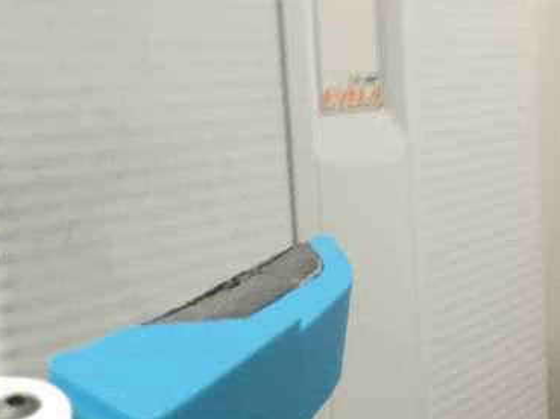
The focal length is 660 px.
Operator: camera to pixel (408, 138) longer than camera to pixel (255, 50)? Answer yes or no.
Robot: Yes.
Operator: I'd like the distance from the camera to pixel (158, 82). Measure in inches. Roughly is fine.
Robot: 8 inches.
Operator: Is pixel (110, 2) less than 10 inches away from where the picture was taken? Answer yes or no.
Robot: Yes.
Operator: Is it more than 4 inches from the camera to pixel (126, 275)? Answer yes or no.
Robot: Yes.
Operator: Along the viewing direction, how far away is pixel (62, 307) (inches)? Roughly is fine.
Robot: 8 inches.
